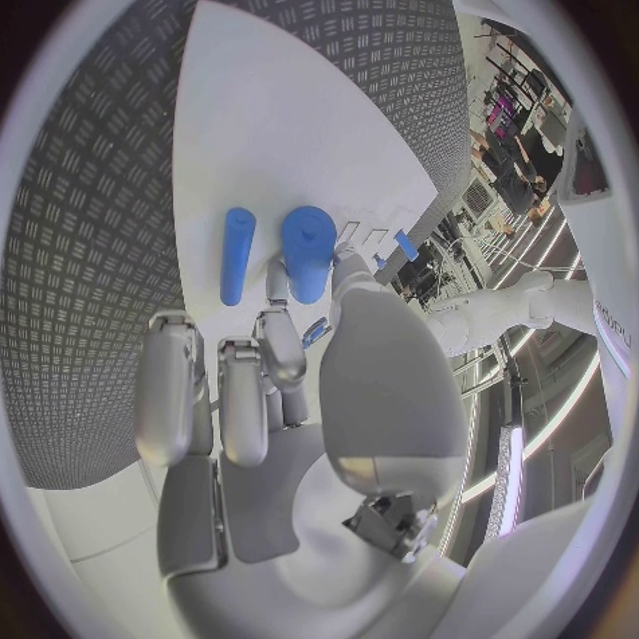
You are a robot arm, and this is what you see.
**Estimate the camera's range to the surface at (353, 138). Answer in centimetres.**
About 8.6 cm.

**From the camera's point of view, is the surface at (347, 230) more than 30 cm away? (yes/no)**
No.

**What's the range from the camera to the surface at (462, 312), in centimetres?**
About 33.4 cm.

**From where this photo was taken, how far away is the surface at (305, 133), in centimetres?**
About 6.8 cm.

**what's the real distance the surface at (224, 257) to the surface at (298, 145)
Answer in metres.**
About 0.056 m.

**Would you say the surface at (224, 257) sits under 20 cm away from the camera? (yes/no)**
Yes.

